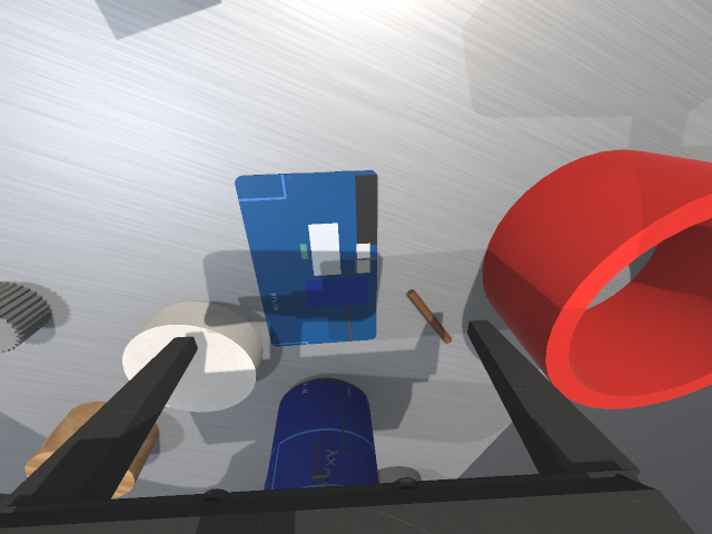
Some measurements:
[INFO] fingertip-nearest of the roll of tape near (584, 251), the driver bit near (428, 316): driver bit
[INFO] the gear near (20, 315) or the card near (314, 253) nearest fingertips: card
[INFO] camera range to the cap near (215, 359) (m): 0.132
